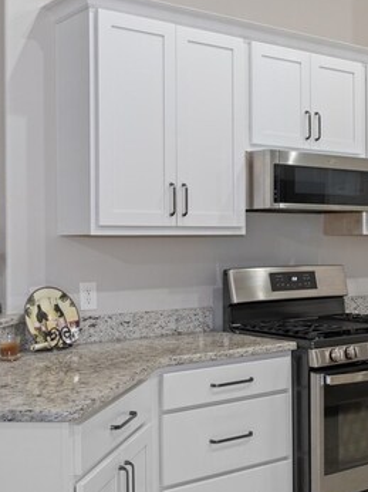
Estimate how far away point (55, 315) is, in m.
2.99
